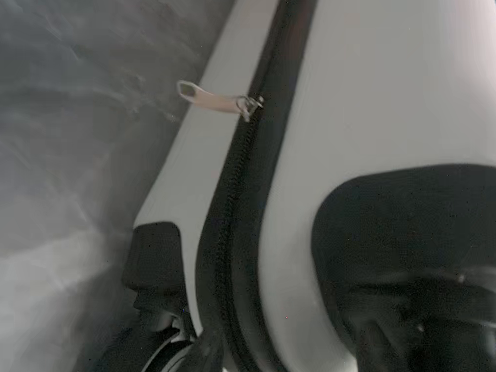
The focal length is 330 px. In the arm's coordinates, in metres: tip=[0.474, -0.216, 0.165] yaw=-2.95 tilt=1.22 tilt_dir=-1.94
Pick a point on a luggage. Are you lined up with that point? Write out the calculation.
Luggage: pixel (402, 34)
Spot straight below the gripper: (58, 337)
Offset right in the picture ≈ 0.025 m
Offset up in the picture ≈ 0.108 m
Picture right, in the arm's axes = (cos(yaw), sin(yaw)) = (cos(-2.95), sin(-2.95)) = (-0.982, -0.190)
Picture up, in the arm's axes = (-sin(yaw), cos(yaw)) = (0.190, -0.982)
Move = offset right × picture right + offset up × picture up = 0.025 × (-0.982, -0.190) + 0.108 × (0.190, -0.982) = (-0.004, -0.111) m
New position = tip + move = (0.474, -0.216) + (-0.004, -0.111) = (0.470, -0.327) m
Length of the move = √((-0.004)² + (-0.111)²) = 0.111 m
Lined up (within 0.02 m)? 0.111 ≥ 0.02, so no
